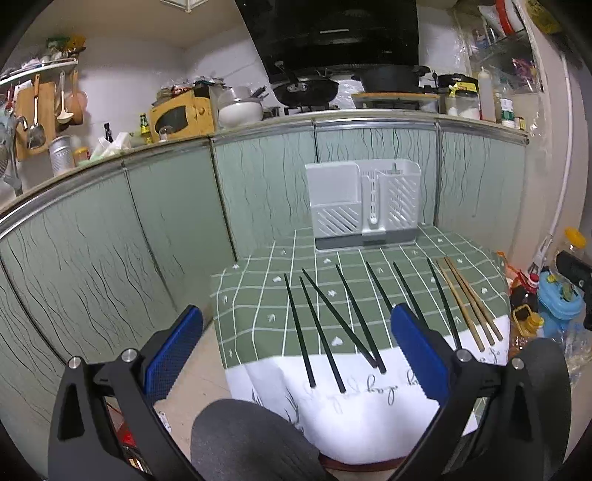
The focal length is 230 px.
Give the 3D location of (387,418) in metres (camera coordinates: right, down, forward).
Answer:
(0.099, 0.185, 0.176)

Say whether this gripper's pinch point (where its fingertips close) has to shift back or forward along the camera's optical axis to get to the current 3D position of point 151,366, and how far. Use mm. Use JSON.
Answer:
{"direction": "back", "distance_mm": 71}

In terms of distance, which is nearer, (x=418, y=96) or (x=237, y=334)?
(x=237, y=334)

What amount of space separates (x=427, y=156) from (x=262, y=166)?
62.9 cm

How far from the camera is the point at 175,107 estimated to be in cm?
97.2

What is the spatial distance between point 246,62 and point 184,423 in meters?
1.912

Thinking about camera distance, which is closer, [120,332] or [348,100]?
[120,332]

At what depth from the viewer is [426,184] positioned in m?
0.712

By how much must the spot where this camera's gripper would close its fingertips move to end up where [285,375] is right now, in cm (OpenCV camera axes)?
(-1.3, 12.8, 12.1)

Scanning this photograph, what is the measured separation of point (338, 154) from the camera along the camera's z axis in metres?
0.763

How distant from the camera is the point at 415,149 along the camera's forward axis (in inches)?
26.32

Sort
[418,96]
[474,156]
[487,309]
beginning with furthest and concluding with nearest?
1. [418,96]
2. [474,156]
3. [487,309]

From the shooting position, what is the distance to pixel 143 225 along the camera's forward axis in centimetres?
59.1

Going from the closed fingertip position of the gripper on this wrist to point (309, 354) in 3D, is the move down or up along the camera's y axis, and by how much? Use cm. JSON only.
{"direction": "down", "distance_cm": 10.8}

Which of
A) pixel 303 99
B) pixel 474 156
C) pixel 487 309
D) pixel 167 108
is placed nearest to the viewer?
pixel 487 309

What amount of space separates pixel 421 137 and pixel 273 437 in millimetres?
873

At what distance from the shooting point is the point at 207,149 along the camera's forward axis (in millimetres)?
867

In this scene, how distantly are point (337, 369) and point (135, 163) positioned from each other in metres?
0.726

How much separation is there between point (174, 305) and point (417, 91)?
4.402 feet

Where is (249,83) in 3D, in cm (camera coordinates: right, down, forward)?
(-30.6, -106.3, 119.9)

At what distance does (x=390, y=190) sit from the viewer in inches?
16.71

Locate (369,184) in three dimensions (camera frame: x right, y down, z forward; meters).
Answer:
(0.148, -0.121, 0.426)

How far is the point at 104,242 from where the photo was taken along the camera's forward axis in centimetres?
45.1

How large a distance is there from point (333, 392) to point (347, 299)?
0.549ft

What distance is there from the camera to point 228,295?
40.4 centimetres

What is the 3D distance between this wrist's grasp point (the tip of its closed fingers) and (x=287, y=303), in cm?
24.6
